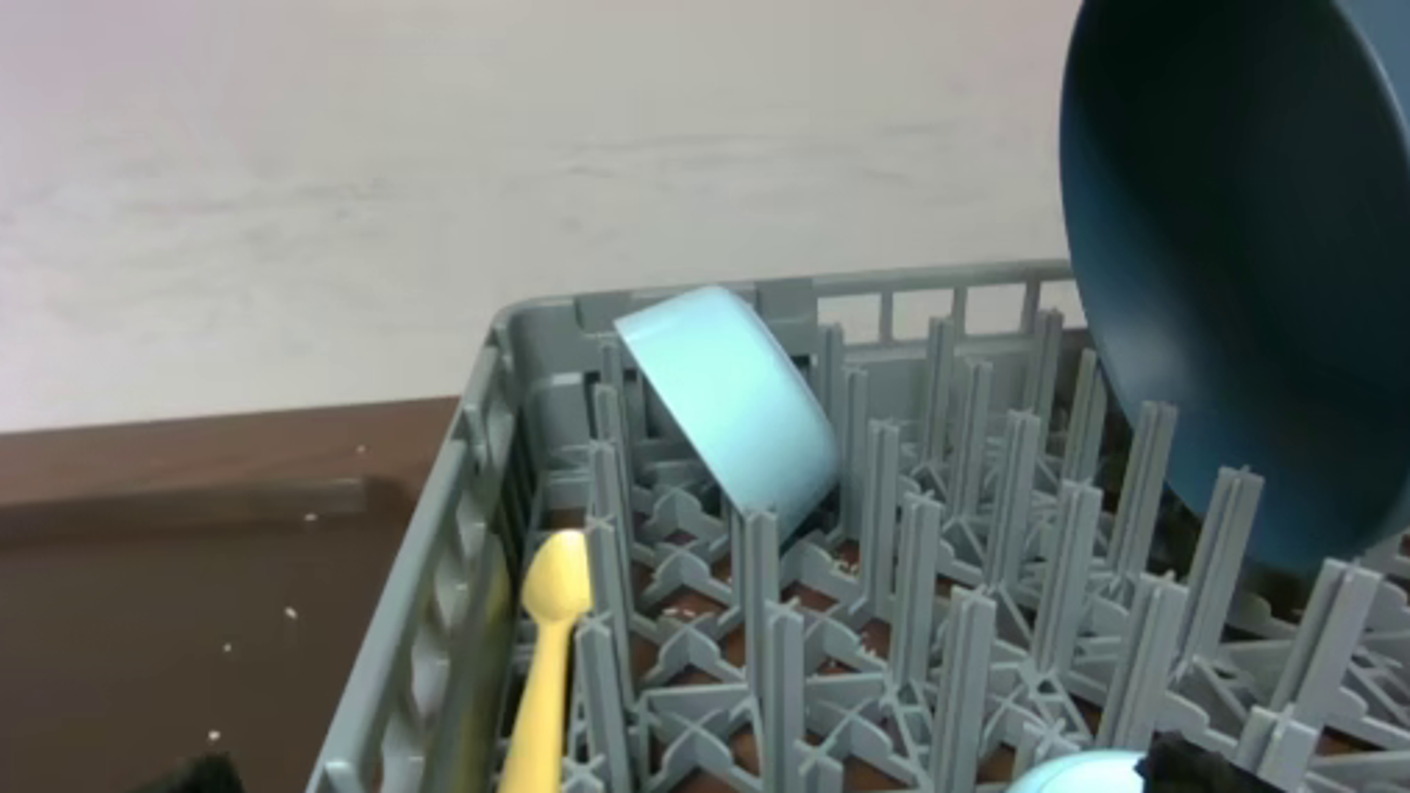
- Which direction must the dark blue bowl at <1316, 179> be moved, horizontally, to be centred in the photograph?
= left
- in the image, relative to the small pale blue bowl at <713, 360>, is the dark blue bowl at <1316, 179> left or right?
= right
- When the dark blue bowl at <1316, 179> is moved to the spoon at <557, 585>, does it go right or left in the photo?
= left
